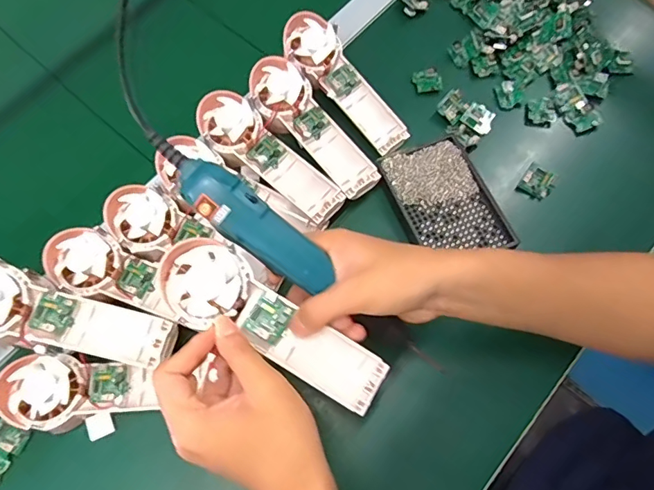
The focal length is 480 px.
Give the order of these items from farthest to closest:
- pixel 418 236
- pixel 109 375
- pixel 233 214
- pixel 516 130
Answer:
pixel 516 130 > pixel 418 236 > pixel 109 375 > pixel 233 214

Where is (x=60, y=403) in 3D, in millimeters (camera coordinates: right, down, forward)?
(-225, 134, 406)

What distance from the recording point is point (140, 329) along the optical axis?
41.5 centimetres

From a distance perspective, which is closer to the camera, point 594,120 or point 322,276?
point 322,276

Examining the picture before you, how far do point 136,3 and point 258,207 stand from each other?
16.87 inches

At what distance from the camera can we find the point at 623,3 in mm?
584

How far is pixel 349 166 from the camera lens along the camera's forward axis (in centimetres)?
48.6

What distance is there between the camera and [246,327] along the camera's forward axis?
34.8 cm

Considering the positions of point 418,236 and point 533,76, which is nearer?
point 418,236

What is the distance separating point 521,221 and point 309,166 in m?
0.23

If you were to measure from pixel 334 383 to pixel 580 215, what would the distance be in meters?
0.34

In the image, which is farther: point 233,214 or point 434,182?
point 434,182

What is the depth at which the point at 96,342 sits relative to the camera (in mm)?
403

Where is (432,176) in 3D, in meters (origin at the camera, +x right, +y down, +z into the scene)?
(0.107, -0.069, 0.488)

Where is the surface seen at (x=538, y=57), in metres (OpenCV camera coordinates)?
(0.239, -0.213, 0.543)

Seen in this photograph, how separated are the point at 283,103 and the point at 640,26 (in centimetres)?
43.9

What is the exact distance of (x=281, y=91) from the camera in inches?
19.68

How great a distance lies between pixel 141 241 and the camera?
46.0 cm

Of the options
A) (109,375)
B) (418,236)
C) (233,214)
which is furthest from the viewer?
(418,236)

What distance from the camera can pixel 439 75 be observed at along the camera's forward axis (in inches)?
21.51

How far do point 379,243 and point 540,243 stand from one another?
231 mm

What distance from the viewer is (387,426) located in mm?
438

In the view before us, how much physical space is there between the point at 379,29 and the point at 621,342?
0.43 m
